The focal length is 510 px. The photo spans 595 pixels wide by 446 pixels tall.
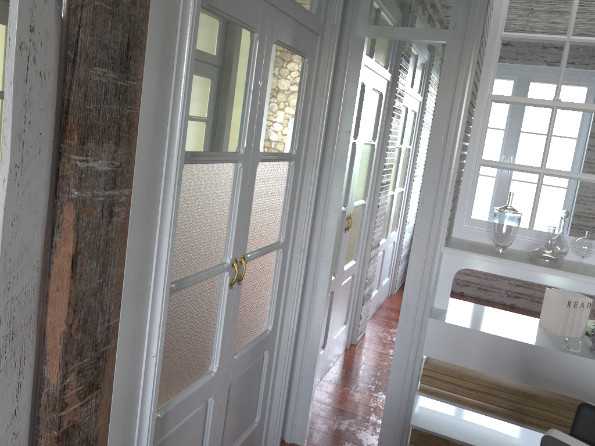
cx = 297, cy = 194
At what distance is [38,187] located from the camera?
105 centimetres

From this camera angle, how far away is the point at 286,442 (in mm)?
2746

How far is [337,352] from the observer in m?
3.78

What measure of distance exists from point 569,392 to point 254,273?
1.47 meters

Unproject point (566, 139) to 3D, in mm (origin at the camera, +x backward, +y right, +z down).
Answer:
(-2491, 1304, -264)

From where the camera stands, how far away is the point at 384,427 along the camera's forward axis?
2.56 metres

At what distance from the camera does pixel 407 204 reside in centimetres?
549

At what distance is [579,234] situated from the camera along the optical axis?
2.50 metres

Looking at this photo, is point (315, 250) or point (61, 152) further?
point (315, 250)

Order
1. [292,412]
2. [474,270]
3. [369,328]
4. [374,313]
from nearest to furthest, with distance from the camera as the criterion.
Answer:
[292,412] < [369,328] < [374,313] < [474,270]

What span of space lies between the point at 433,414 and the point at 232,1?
220 centimetres

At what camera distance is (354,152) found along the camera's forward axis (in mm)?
3283

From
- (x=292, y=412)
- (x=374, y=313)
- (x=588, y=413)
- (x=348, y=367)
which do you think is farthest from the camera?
(x=374, y=313)

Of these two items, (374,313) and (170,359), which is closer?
(170,359)

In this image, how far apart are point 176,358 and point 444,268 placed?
1.44 m

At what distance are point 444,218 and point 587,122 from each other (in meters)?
0.84

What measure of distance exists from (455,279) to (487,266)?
3.72m

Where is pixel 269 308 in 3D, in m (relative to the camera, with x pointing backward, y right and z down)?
(-2.41, -0.13, 0.54)

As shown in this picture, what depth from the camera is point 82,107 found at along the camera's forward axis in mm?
1071

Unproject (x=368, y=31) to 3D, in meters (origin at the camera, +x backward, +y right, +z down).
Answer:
(-2.45, 0.34, -0.77)

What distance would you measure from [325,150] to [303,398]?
1306 millimetres

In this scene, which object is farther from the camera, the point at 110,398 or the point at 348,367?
the point at 348,367

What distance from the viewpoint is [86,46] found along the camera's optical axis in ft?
3.47
